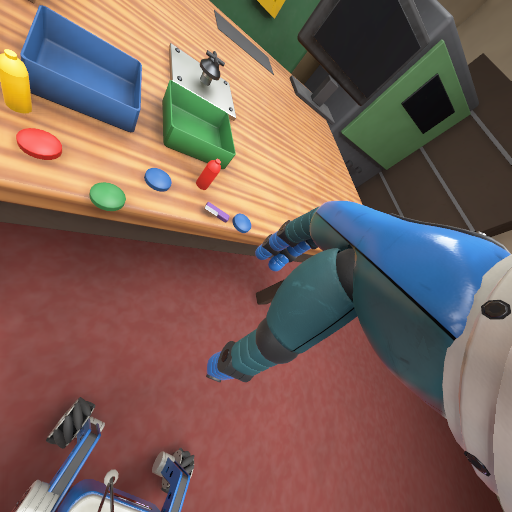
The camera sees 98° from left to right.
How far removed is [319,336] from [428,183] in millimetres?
3408

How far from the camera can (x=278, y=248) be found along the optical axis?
18.7 cm

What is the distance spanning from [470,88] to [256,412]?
11.003 feet

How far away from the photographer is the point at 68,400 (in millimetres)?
756

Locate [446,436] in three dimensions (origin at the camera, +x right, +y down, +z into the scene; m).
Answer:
(1.880, 1.781, 2.196)

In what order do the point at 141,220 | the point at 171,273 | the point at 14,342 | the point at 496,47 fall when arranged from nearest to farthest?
1. the point at 141,220
2. the point at 14,342
3. the point at 171,273
4. the point at 496,47

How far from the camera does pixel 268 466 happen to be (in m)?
1.064

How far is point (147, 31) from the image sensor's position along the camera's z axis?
0.557 metres

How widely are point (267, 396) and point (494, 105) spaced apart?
3498 mm

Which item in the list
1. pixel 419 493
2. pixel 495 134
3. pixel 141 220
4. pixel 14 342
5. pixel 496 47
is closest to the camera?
pixel 141 220

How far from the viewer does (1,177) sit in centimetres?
26.2

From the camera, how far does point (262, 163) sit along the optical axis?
2.091ft

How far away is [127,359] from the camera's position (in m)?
0.900

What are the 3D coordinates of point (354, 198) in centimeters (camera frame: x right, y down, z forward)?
(44.5, -26.0, 100.5)

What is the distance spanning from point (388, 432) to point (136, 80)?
2.442 metres

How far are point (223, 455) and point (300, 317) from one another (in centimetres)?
123.1

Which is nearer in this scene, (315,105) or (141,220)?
(141,220)

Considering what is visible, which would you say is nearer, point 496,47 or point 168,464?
point 168,464

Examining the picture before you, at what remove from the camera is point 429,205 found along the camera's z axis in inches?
103.69

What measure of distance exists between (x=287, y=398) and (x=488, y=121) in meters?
3.313

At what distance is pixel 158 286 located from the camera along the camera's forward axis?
3.584ft

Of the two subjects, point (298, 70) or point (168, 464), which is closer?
point (168, 464)

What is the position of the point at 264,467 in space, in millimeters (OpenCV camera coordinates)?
(40, 999, 1051)
